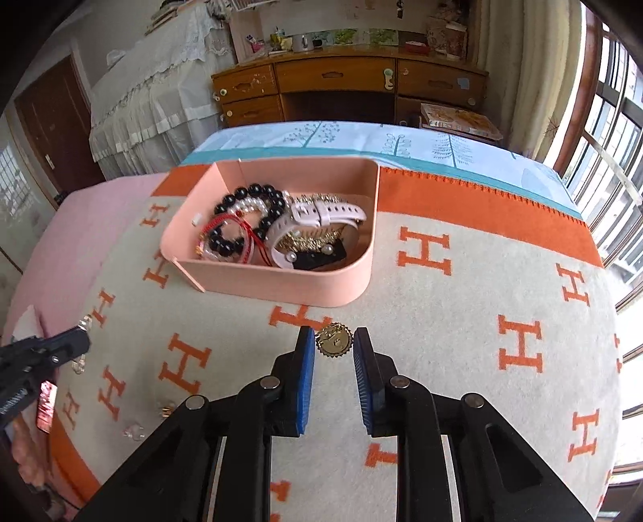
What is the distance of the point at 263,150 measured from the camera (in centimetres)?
32.4

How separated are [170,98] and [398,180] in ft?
4.29

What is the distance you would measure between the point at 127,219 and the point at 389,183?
0.69 meters

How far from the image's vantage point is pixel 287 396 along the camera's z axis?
2.71 inches

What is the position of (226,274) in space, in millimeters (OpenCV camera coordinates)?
(-74, -2, 159)

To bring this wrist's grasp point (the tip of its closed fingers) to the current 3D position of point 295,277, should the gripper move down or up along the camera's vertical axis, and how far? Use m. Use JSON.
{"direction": "up", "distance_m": 0.036}

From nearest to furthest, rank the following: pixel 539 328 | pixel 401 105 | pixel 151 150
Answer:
1. pixel 539 328
2. pixel 401 105
3. pixel 151 150

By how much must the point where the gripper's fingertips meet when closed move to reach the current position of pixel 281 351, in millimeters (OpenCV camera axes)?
(-37, 16, 36)

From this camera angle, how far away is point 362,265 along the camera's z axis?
0.483 feet

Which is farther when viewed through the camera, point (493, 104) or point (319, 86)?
point (319, 86)

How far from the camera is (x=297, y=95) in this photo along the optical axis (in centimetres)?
86.8

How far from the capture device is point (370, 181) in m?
0.21

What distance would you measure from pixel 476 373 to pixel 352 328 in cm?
9.5

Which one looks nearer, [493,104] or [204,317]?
[204,317]

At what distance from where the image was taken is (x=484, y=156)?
0.28 metres

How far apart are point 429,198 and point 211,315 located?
0.23 m

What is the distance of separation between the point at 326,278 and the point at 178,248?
14.9 cm

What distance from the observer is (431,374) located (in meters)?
0.14

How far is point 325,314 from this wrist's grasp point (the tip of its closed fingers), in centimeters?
4.9

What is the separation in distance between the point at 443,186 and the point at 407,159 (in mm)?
67

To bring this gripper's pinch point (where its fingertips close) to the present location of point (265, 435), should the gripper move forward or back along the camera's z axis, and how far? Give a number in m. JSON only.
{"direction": "back", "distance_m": 0.077}

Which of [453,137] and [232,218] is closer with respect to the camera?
[232,218]

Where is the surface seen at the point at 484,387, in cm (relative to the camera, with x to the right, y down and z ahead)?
(10.4, 7.7, 13.4)

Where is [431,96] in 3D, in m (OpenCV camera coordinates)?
(0.374, -0.680, 0.692)

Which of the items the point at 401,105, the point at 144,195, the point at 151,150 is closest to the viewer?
the point at 144,195

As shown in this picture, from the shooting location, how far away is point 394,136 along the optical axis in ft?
1.03

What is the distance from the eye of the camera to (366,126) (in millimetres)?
338
